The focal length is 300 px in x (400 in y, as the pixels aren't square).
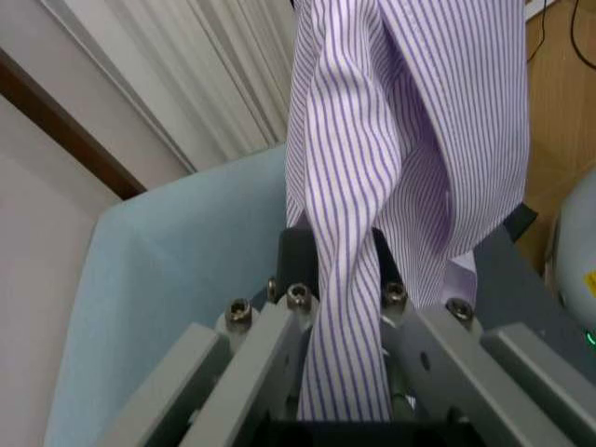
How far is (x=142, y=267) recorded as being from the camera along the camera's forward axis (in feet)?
1.928

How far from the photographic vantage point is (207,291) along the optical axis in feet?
2.285

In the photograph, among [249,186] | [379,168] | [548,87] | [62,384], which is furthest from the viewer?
[548,87]

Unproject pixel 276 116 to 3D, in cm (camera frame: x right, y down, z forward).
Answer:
(-7.9, -33.4, 124.2)

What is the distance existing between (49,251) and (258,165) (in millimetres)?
394

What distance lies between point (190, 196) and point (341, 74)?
56.0 centimetres

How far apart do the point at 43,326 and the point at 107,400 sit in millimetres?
146

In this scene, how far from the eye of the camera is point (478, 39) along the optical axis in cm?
13.3

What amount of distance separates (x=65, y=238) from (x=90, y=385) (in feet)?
0.784

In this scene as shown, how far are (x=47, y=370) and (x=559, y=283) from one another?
1.022 m

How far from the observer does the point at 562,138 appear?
1013 millimetres

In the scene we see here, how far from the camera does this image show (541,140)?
1.049 m

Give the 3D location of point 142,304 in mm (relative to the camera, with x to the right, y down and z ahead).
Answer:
(-281, 109, 553)

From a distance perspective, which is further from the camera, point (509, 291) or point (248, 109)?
point (248, 109)

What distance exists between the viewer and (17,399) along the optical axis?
0.411 m

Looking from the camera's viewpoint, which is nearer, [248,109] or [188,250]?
[188,250]

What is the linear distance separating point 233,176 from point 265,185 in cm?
6.9

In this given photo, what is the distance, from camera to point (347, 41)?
0.121 m

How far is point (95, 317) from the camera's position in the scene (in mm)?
502

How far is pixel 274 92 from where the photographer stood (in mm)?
1182

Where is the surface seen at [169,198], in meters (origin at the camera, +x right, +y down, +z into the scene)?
(-0.262, -0.041, 0.628)

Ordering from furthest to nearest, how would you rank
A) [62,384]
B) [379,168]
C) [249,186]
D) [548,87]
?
[548,87] > [249,186] > [62,384] > [379,168]

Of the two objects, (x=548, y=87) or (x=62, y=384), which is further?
(x=548, y=87)
